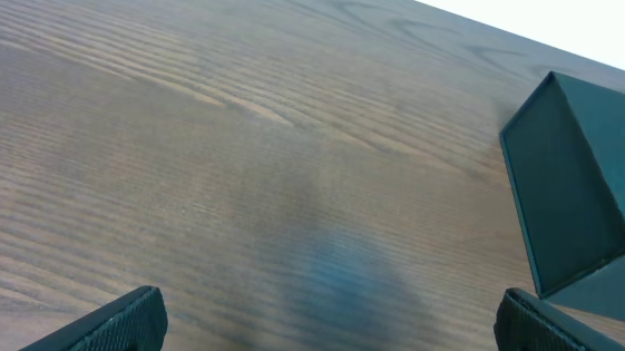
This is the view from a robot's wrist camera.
please estimate depth for pixel (570, 28)
Report lengths in centimeters. roughly 55 centimetres
please estimate depth for pixel (124, 265)
Report lengths in centimeters. roughly 21 centimetres
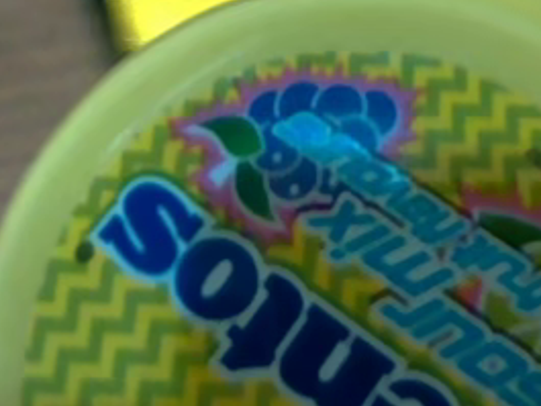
please estimate depth for pixel (70, 47)
Report lengths in centimeters. roughly 28 centimetres
please estimate depth for pixel (109, 27)
Report lengths in centimeters. roughly 28 centimetres
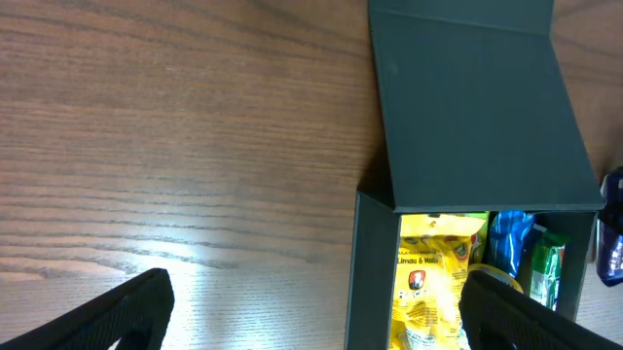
please estimate depth for pixel (176, 316)
Report lengths in centimeters. roughly 29 centimetres
please estimate depth for pixel (467, 78)
Report lengths in centimeters. roughly 28 centimetres
